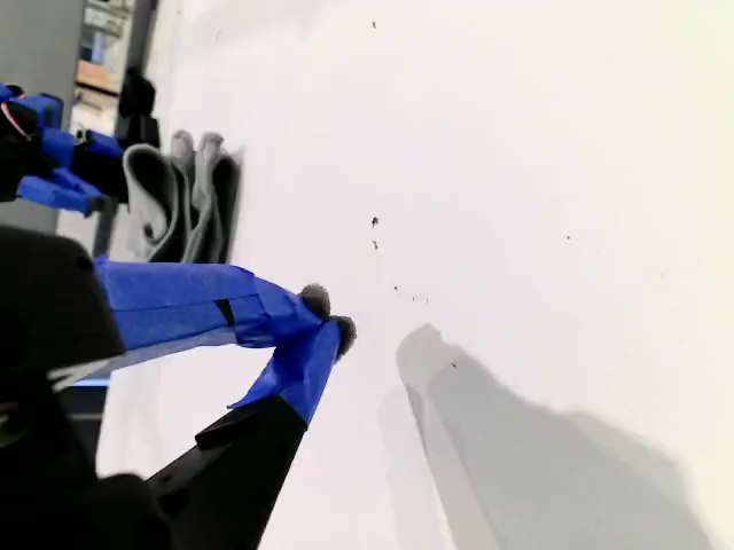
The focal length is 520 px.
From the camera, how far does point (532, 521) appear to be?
11.0cm

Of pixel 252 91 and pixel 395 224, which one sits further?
pixel 252 91

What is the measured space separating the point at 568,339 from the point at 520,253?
0.076 feet

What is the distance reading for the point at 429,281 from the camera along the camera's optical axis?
5.79 inches

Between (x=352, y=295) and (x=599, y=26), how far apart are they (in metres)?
0.109

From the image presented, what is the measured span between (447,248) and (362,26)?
101 millimetres

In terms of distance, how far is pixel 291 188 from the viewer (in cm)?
23.8

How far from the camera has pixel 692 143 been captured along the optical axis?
0.091 meters

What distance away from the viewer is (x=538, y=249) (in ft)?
0.384

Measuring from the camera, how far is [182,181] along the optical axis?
0.342m

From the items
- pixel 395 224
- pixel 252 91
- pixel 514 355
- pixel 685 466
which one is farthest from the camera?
pixel 252 91

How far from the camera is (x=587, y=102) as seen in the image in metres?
0.109

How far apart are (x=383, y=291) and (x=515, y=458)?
0.220ft

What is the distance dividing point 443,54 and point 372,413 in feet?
0.362

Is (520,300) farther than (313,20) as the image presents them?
No

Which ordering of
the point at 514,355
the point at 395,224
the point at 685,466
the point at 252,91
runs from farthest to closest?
the point at 252,91
the point at 395,224
the point at 514,355
the point at 685,466

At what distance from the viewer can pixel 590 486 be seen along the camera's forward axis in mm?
101

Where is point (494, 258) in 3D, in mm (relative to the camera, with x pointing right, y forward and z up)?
(30, 128, 4)

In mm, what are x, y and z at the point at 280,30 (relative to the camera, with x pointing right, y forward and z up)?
(-47, 271, 127)

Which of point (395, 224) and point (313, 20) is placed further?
point (313, 20)

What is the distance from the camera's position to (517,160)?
12.4 centimetres

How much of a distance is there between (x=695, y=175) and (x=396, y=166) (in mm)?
91

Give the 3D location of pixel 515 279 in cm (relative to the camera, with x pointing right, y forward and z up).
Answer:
(3.4, 12.2, -0.1)
